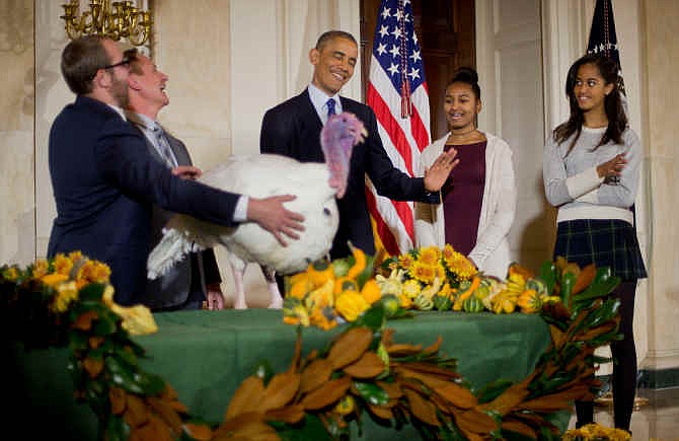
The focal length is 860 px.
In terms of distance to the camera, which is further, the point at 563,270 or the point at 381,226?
the point at 381,226

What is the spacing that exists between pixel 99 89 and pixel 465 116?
2.00 m

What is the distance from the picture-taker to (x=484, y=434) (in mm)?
2139

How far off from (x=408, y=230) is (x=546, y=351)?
250 cm

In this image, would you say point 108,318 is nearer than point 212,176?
Yes

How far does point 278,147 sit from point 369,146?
33cm

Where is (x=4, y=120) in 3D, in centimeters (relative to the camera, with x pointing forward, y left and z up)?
(438, 170, 51)

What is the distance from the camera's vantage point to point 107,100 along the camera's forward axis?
8.53ft

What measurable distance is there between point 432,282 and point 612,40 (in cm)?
382

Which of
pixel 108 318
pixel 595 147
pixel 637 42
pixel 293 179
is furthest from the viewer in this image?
pixel 637 42

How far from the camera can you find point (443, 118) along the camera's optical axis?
6.78 metres

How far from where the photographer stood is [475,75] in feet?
13.6

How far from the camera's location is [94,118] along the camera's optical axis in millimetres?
2477

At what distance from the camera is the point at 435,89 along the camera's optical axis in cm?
680

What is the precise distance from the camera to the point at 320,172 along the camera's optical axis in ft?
7.23

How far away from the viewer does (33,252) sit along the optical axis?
14.3 feet

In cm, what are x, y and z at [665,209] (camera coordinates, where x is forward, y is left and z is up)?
(644, -243, 8)

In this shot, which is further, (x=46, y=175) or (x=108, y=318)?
(x=46, y=175)

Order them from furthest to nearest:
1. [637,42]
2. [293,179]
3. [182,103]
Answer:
[637,42] > [182,103] > [293,179]

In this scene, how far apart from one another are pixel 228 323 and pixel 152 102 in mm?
887

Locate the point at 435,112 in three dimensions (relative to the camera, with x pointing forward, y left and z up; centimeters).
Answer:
(679, -75, 85)

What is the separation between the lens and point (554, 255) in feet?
13.3

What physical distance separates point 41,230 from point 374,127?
6.82ft
